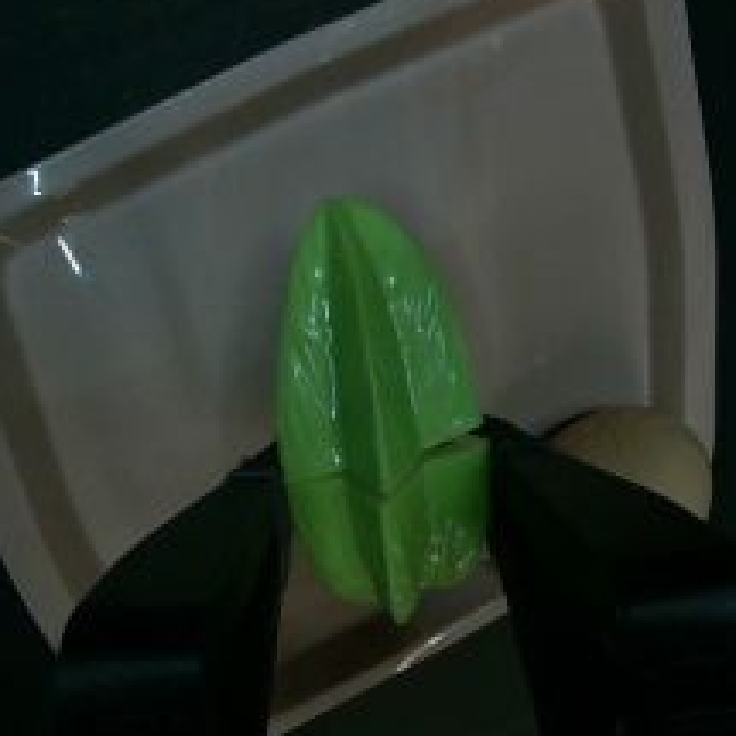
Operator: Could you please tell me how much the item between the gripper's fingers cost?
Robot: Sorry, I can't tell its price.
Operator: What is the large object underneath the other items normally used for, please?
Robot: It is normally used for holding or carrying things.
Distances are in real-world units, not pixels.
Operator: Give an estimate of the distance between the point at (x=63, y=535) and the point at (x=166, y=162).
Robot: 3.7 inches
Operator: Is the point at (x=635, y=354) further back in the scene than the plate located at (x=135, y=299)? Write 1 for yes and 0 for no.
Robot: 1
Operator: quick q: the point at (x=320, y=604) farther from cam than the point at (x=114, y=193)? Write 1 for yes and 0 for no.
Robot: 1
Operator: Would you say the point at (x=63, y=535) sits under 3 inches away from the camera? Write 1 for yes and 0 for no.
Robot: 0
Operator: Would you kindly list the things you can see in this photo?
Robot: I can see a shiny green ridged object in two pieces, a pale rounded object, a light-coloured tray and two black gripper fingers.
